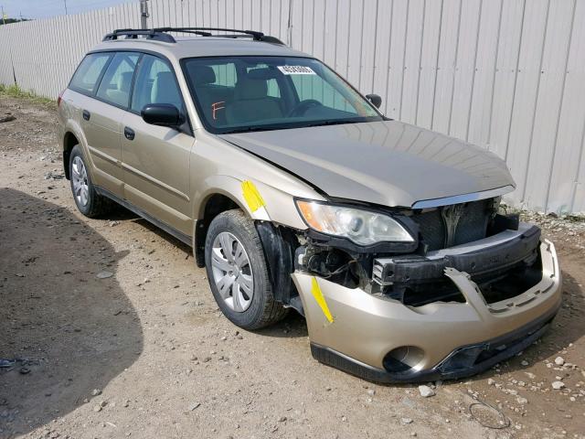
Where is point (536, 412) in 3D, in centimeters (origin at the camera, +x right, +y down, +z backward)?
(126, 100, -293)

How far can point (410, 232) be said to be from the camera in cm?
294

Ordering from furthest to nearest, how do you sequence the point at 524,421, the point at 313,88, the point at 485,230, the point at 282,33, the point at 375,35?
the point at 282,33 → the point at 375,35 → the point at 313,88 → the point at 485,230 → the point at 524,421

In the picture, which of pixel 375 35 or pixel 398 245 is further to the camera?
pixel 375 35

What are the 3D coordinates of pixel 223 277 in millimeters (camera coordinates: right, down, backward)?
(-461, 388, -3771)

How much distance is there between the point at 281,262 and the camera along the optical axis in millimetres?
3258

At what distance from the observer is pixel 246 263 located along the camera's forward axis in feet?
11.6

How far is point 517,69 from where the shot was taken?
19.5 ft

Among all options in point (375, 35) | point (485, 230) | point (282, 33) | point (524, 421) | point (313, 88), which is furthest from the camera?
point (282, 33)

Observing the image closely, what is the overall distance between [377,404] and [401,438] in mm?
268

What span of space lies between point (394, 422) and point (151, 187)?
271 cm

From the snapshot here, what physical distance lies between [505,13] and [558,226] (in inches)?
89.8

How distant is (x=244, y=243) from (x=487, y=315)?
4.76 ft

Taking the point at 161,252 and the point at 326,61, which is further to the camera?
the point at 326,61

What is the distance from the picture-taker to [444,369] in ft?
9.82

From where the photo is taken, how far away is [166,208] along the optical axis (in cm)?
439

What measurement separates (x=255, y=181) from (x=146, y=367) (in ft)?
4.16

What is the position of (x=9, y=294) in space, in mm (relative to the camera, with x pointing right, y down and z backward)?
(-2162, 569, -4316)

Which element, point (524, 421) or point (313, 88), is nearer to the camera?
point (524, 421)

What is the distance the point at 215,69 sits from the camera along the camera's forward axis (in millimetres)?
4371

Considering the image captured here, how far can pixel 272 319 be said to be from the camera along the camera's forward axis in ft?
11.6

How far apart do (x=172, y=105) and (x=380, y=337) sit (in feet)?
7.26

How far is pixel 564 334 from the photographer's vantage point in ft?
12.1
